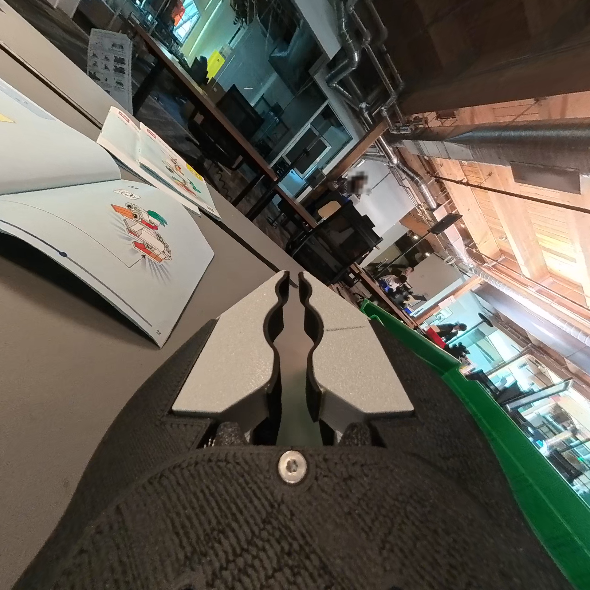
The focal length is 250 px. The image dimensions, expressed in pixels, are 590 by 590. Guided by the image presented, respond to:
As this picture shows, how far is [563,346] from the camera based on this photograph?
4.736 m

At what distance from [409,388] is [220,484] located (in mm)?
53

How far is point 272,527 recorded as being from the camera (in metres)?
0.042

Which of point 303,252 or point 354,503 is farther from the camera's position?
point 303,252

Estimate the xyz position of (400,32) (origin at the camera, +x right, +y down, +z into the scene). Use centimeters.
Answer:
(145.1, -362.4, 341.2)

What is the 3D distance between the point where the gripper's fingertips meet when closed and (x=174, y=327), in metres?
0.097

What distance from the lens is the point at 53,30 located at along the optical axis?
2.508 meters

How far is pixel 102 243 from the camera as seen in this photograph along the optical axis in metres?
0.156

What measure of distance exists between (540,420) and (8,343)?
22.087ft

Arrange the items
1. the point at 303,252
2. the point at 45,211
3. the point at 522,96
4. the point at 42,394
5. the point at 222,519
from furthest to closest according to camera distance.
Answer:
the point at 522,96, the point at 303,252, the point at 45,211, the point at 42,394, the point at 222,519

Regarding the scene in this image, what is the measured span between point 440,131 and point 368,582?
4.823 meters

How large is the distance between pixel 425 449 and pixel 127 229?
214 mm

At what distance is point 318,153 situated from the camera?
184.2 cm

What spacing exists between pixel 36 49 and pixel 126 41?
199.5 centimetres

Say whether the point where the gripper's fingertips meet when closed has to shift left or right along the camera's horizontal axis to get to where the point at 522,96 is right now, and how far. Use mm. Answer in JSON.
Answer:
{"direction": "right", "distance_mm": 2197}

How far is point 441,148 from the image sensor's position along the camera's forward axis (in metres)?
3.570

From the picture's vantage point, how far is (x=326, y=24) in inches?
144.36

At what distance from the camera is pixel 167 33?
4381 mm

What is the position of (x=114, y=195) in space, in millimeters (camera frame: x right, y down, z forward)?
(-148, -81, 203)

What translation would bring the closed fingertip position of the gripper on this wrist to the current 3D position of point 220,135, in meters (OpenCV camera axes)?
(-0.734, -1.560, 2.287)

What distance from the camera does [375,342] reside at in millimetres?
85

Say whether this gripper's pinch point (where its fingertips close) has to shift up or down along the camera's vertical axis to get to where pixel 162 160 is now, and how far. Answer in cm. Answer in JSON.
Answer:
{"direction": "up", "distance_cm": 18.8}

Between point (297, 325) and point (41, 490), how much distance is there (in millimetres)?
283

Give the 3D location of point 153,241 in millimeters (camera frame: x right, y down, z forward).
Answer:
(-114, -43, 199)

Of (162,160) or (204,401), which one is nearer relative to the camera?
(204,401)

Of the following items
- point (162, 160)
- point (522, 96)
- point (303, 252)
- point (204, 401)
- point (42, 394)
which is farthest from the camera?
point (522, 96)

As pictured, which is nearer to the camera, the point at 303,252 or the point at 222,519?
the point at 222,519
